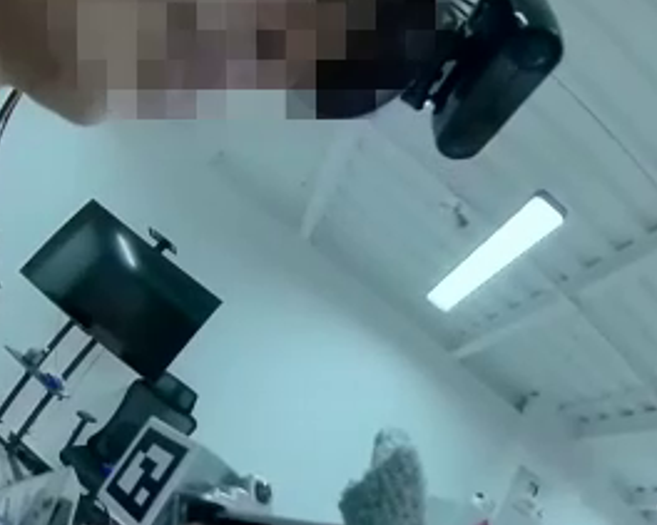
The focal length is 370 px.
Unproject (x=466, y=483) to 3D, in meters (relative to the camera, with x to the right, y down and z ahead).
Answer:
(1.166, 1.886, 2.681)

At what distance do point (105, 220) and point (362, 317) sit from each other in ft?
7.10

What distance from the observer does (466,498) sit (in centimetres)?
232.7

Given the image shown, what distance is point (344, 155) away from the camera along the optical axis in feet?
8.62

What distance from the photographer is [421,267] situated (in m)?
3.09

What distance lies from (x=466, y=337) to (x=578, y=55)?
94.42 inches

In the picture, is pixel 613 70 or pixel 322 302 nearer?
pixel 613 70

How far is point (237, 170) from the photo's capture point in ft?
11.73

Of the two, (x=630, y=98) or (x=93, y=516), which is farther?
(x=93, y=516)

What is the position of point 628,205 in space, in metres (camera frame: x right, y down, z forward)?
(1.604, -0.408, 1.705)

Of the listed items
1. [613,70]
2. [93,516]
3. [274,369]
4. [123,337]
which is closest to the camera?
[613,70]

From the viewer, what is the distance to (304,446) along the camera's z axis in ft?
8.53

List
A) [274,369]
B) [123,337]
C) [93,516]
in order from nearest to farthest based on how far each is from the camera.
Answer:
[93,516]
[123,337]
[274,369]

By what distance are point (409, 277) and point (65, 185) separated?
10.225 feet

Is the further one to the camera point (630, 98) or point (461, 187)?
point (461, 187)

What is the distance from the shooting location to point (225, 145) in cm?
343.4

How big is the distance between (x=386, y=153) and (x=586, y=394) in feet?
8.86

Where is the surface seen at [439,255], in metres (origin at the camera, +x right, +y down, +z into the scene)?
(0.853, -0.078, 2.870)

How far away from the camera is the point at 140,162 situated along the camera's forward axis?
3.41 metres

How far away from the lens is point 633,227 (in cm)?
174.4

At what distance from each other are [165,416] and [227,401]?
1.520 ft

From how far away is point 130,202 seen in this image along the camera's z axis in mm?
3219

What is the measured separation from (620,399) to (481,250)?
212.3 cm
